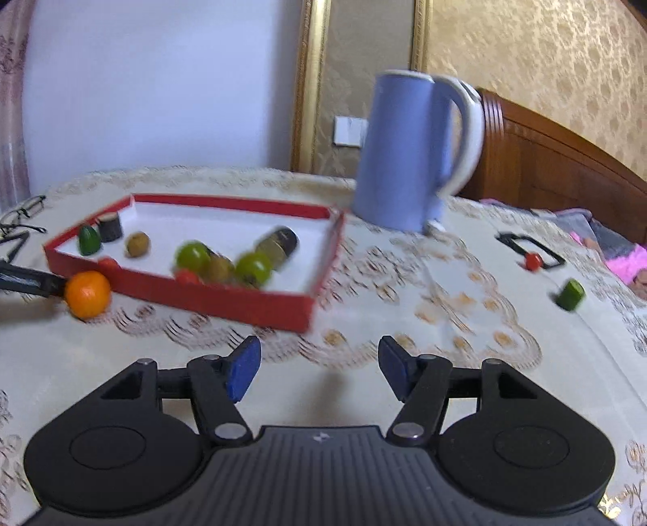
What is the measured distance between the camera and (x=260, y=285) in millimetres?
251

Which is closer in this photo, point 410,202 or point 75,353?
point 75,353

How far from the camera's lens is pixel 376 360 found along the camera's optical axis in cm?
20.2

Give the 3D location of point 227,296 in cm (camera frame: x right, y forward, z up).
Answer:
(-6.6, 21.1, -1.9)

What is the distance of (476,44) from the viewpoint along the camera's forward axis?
0.771 m

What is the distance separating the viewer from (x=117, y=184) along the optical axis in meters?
0.555

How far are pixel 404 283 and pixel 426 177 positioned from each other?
0.176 meters

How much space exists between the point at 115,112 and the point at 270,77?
580mm

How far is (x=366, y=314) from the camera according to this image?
24.7cm

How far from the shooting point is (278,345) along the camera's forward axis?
21.0 cm

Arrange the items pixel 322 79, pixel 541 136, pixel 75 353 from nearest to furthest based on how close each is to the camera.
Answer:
pixel 75 353
pixel 322 79
pixel 541 136

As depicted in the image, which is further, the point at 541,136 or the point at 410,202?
the point at 541,136

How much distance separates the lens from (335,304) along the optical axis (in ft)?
0.844

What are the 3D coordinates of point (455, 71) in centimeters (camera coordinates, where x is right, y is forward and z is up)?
(48.2, 82.5, 70.5)

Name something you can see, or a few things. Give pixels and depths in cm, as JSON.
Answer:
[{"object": "blue kettle", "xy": [409, 150], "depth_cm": 37.1}, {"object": "small red fruit", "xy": [533, 261], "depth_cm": 34.3}, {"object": "red tray", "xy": [243, 302], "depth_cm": 21.1}, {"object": "dark cylinder", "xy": [279, 245], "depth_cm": 28.1}]

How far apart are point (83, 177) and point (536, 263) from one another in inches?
41.07

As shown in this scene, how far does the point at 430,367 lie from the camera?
86 millimetres

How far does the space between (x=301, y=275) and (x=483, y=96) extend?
3.333ft
